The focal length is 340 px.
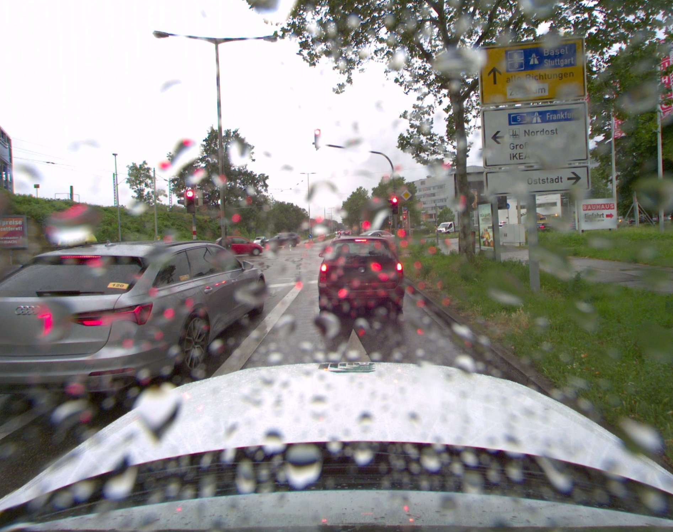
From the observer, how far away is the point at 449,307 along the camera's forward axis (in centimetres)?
633

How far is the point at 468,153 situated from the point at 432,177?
0.85 meters

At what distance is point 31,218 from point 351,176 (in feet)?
103

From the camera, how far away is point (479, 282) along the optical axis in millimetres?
8169

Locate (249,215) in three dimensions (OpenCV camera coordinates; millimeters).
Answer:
(-15011, -8692, 59277)

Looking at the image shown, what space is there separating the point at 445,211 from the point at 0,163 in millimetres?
107880

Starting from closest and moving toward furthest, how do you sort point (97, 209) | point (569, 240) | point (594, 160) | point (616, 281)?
point (594, 160), point (616, 281), point (569, 240), point (97, 209)

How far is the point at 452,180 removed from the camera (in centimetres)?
696

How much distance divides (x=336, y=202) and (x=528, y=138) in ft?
13.0

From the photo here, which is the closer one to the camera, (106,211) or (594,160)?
(594,160)

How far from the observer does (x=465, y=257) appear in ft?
34.1

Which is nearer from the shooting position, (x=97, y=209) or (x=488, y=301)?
(x=488, y=301)

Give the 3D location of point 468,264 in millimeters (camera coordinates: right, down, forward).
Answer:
(3369, -48, 8719)

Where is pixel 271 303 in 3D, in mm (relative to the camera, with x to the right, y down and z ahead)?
(-1383, 773, 7581)

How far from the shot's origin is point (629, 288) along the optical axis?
21.8ft

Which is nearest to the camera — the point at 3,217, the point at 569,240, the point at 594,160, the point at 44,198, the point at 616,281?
the point at 594,160

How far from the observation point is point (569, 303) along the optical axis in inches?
228

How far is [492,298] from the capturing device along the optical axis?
6446 millimetres

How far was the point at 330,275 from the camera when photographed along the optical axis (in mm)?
6317

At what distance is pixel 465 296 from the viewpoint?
6.50 m

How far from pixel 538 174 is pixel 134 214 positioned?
55.9m

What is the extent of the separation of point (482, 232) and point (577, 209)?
20.4 m

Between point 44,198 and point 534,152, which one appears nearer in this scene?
point 534,152
